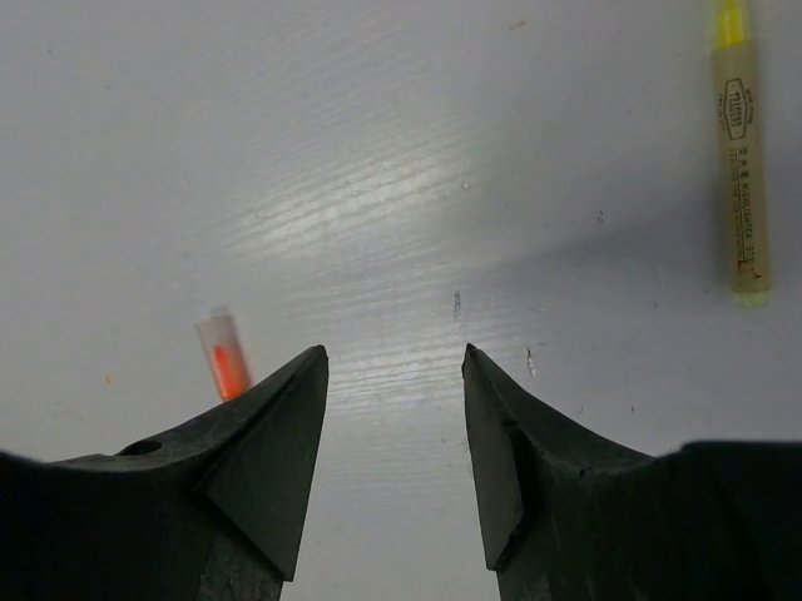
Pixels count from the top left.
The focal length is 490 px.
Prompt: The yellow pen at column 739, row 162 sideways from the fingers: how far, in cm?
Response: It comes to 10.7 centimeters to the right.

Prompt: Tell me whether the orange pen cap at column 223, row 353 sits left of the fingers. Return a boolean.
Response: True

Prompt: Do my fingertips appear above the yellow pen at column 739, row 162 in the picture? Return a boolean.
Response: False.

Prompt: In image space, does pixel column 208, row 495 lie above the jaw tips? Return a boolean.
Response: False.

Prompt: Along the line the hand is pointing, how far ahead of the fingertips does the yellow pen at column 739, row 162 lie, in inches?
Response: About 1.9 inches.

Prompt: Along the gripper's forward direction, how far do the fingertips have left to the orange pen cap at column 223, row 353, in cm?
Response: Around 5.2 centimeters forward.

